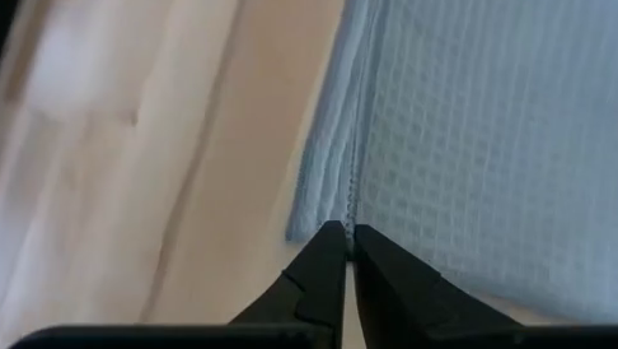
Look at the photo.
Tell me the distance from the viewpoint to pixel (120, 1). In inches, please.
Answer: 8.9 inches
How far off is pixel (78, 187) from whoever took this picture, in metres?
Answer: 0.225 metres
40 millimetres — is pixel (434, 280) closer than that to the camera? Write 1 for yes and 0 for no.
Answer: 0
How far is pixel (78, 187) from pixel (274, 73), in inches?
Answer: 4.9 inches
